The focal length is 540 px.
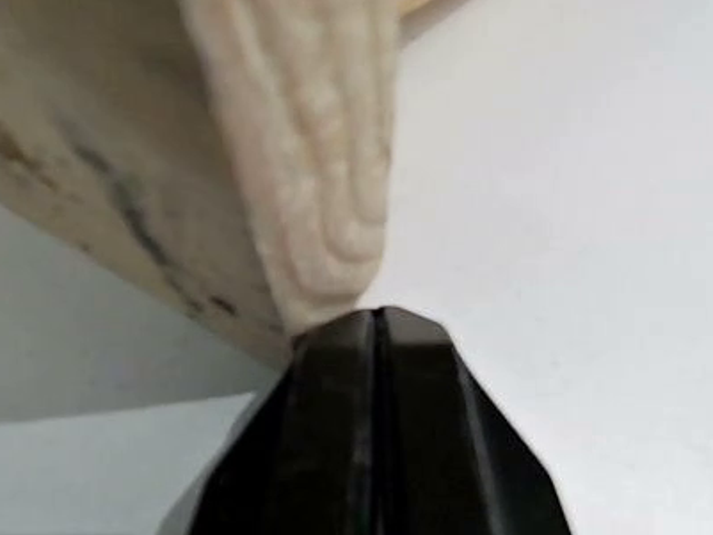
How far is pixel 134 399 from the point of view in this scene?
0.086 metres

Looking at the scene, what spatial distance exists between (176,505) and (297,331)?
0.031 m

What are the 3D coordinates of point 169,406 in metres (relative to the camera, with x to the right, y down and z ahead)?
(-0.030, 0.022, 0.085)

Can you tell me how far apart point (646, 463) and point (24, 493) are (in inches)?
3.69

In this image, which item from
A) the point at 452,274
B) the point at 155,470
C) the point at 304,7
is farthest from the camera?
the point at 452,274

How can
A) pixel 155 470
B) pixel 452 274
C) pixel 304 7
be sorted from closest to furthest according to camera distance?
pixel 304 7
pixel 155 470
pixel 452 274

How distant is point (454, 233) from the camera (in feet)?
0.350

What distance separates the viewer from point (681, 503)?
79 millimetres

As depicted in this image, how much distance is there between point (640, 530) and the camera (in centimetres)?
7.7

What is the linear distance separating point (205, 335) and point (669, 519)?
3.13 inches

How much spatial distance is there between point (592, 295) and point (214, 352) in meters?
0.070

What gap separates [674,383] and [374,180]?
0.204 feet

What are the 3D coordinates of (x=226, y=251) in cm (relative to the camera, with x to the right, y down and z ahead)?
(-1.8, -0.2, 7.4)

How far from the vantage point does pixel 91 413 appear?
0.084m

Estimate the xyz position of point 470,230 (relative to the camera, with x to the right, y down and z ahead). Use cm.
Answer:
(2.3, -0.7, 10.8)

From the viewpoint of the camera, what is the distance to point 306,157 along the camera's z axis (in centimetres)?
6.6

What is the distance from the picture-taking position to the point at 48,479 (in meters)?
0.078

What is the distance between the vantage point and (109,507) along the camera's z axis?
7.6 cm

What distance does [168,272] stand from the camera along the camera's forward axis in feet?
0.297

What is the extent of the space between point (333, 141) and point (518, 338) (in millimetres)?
49

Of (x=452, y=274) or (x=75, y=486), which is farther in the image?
(x=452, y=274)

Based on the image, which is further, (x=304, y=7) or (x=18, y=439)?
(x=18, y=439)

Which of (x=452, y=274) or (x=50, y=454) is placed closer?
(x=50, y=454)
